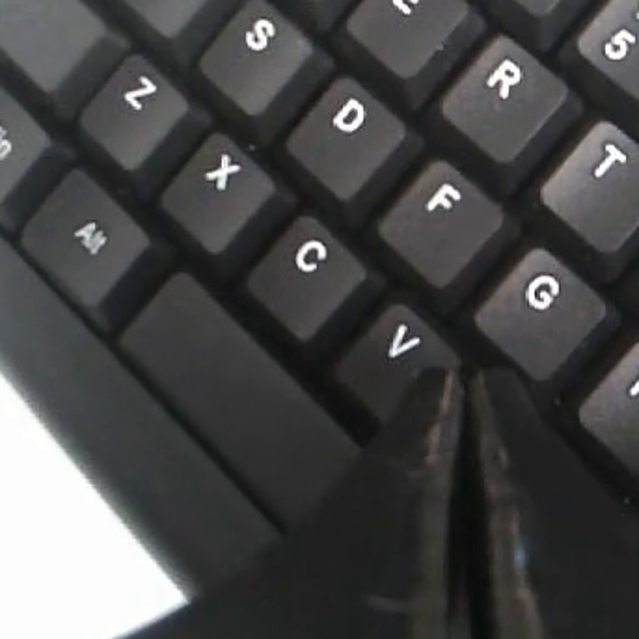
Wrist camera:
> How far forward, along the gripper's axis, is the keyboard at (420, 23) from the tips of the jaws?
About 1.4 in.
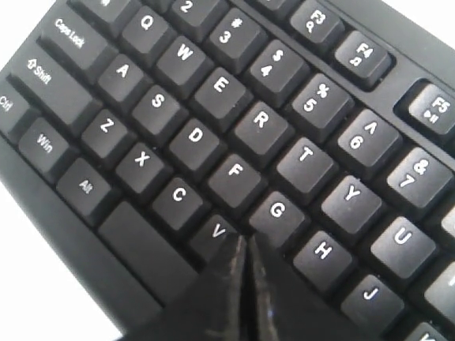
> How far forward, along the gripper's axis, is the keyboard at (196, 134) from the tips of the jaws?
About 1.2 in.
